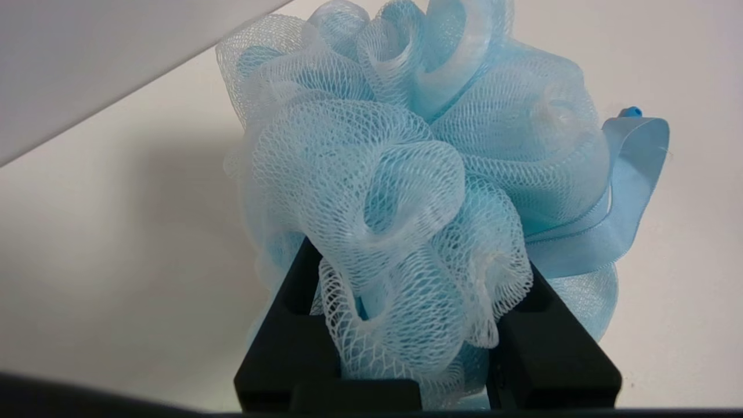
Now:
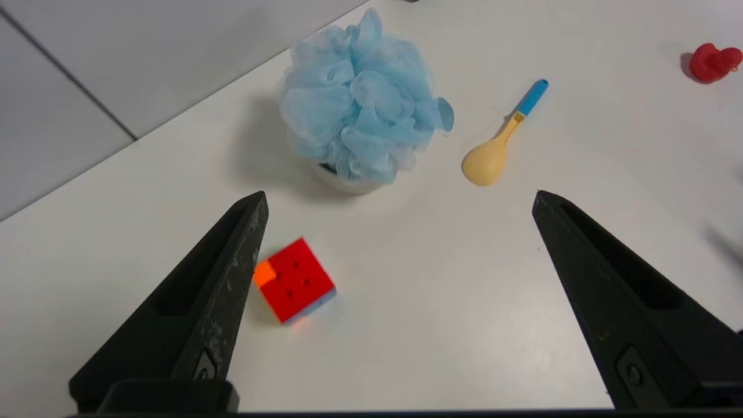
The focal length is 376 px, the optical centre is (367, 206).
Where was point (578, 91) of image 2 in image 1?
[671, 127]
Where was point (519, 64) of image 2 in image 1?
[593, 81]
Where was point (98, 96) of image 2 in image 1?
out of view
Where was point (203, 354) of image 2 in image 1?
on the gripper
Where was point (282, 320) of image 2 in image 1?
out of view
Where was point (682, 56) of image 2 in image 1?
out of view
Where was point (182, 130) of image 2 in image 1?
[39, 181]
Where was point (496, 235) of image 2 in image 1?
hidden
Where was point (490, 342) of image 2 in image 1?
out of view
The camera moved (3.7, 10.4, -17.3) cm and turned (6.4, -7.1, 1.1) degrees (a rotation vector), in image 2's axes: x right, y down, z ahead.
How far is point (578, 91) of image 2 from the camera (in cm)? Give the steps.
Same point in image 1: (671, 127)
Lens distortion: small
Without the rotation = (671, 127) rotated by (-6.4, 7.1, -1.1) degrees = (748, 157)
Parallax in x = 748 - 578 = 170 px
Pixels from centre = 748 - 367 = 381 px
Depth = (focal length · move right - pixels from centre · move ahead) / parallax = (376 · 3.7 - 381 · (-17.3)) / 170 = (1391.2 - (-6591.3)) / 170 = 7982.5 / 170 = 47.0 cm
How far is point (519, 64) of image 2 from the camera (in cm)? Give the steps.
Same point in image 1: (593, 81)
Lens distortion: small
Without the rotation = (593, 81) rotated by (-6.4, 7.1, -1.1) degrees = (651, 113)
Parallax in x = 651 - 519 = 132 px
Pixels from centre = 651 - 367 = 284 px
Depth = (focal length · move right - pixels from centre · move ahead) / parallax = (376 · 3.7 - 284 · (-17.3)) / 132 = (1391.2 - (-4913.2)) / 132 = 6304.4 / 132 = 47.8 cm
